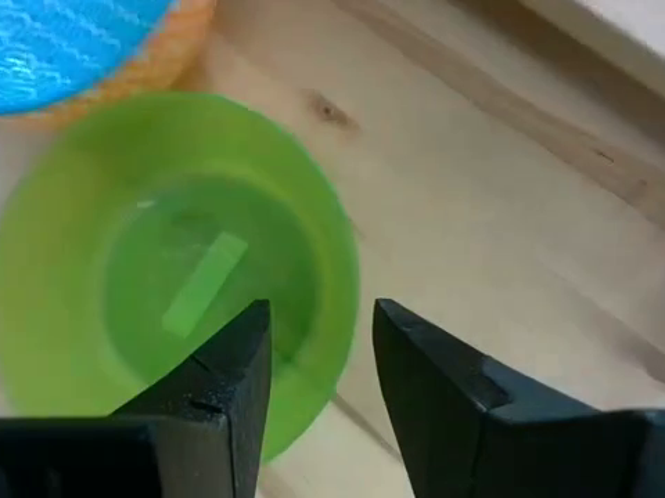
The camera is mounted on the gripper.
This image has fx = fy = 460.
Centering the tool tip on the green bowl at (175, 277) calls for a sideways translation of 0.056 meters left.
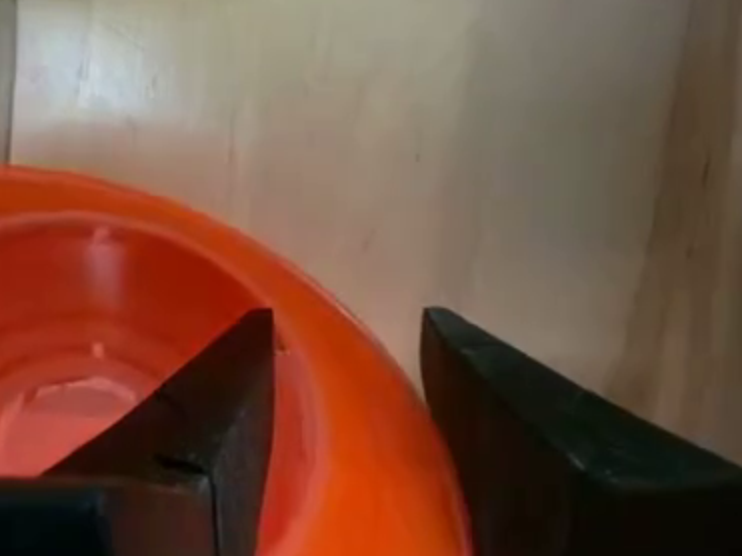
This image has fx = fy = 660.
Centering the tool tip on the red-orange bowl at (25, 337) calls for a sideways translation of 0.059 meters left.
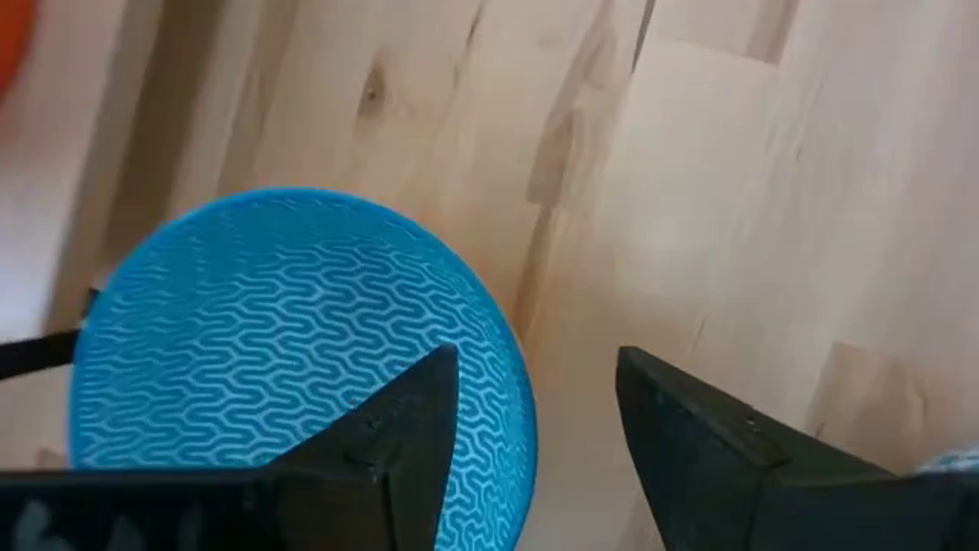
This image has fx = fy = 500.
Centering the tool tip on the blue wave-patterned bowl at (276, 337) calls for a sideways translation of 0.074 meters left.
